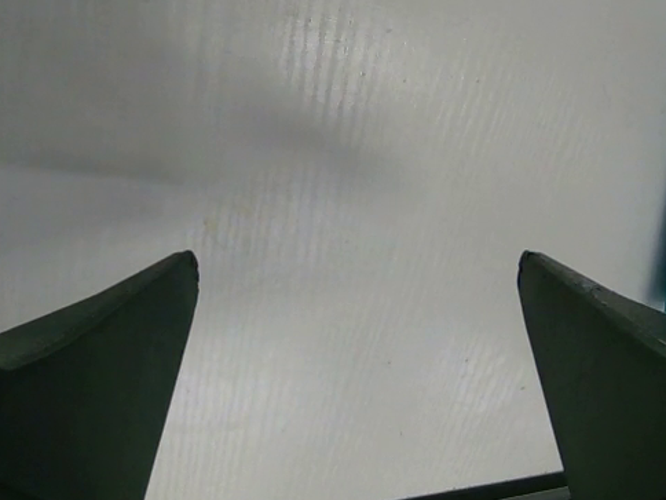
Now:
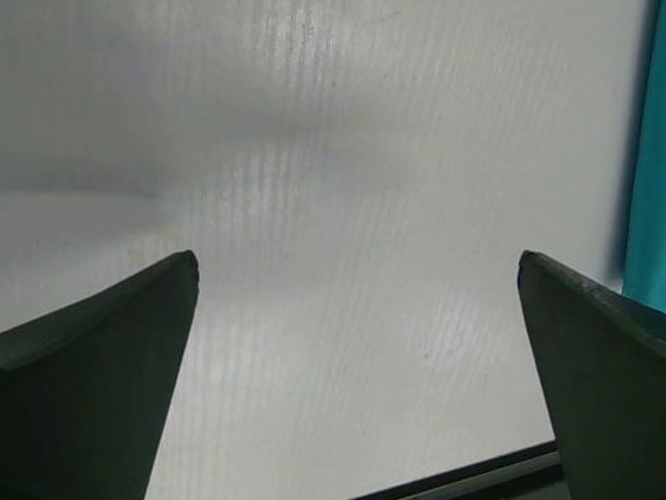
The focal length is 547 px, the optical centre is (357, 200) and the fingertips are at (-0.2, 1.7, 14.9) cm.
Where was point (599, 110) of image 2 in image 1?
[646, 129]
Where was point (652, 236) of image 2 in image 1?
out of view
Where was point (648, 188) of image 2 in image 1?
out of view
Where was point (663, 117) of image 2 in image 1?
out of view
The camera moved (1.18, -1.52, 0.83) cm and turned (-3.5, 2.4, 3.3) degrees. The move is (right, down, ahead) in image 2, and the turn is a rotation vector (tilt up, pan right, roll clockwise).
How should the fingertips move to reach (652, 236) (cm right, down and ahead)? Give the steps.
Same point in image 1: out of view, so can't triangulate
Depth by eye ≈ 26.5 cm
Right of the camera ≈ 14.5 cm
Down from the camera ≈ 1.8 cm
From the fingertips = (right, down, depth) − fingertips = (14.5, 1.8, 26.5) − (-0.2, 1.7, 14.9) = (14.7, 0.1, 11.6) cm
Is that point where the fingertips would close? no
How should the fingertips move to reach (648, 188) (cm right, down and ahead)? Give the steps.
Same point in image 1: out of view, so can't triangulate
Depth by eye ≈ 25.3 cm
Right of the camera ≈ 13.7 cm
Down from the camera ≈ -0.6 cm
From the fingertips = (right, down, depth) − fingertips = (13.7, -0.6, 25.3) − (-0.2, 1.7, 14.9) = (13.9, -2.3, 10.4) cm
Is that point where the fingertips would close? no
